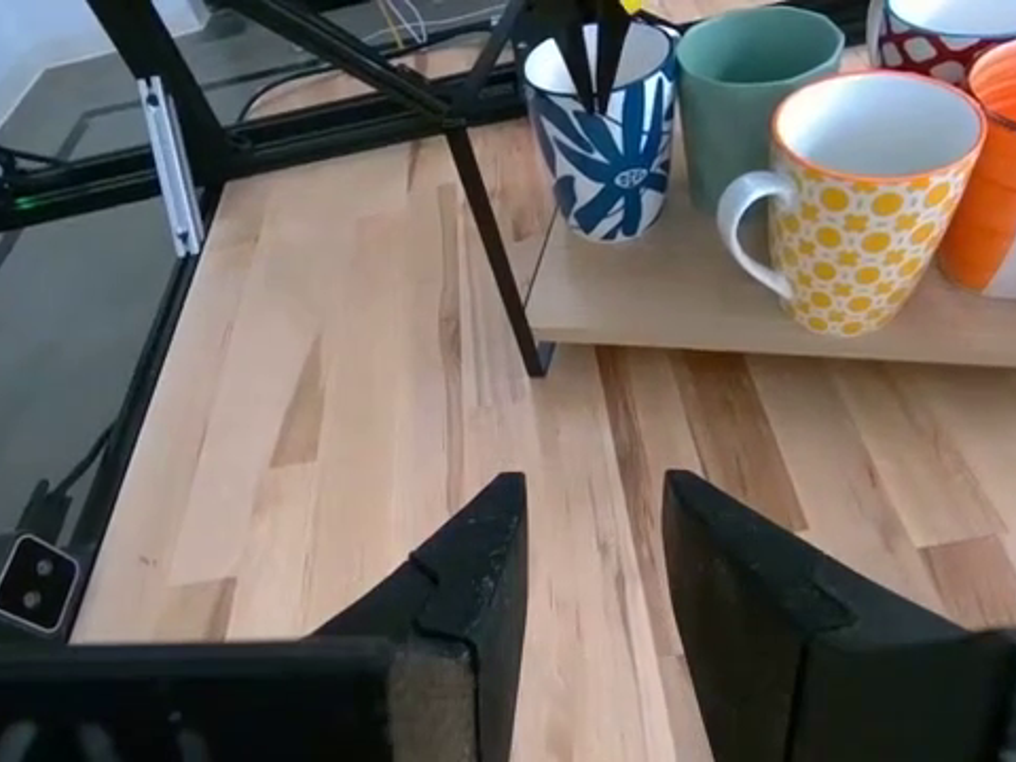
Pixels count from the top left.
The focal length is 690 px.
Consider the yellow-dotted mug located at (877,130). Is the blue mug located at (604,149) to its right or its left in the image? Answer: Left.
Up or down: where is the teal-green mug located at (756,51) in the image relative to the handle located at (756,187)? Answer: Up.
If the gripper fingers can only open to 0.2 m, is the yellow-dotted mug located at (877,130) too wide to fit between them? Answer yes or no. Answer: No.
Which way must the teal-green mug located at (756,51) move to be centred horizontally in the photo, right or left? Answer: Left.
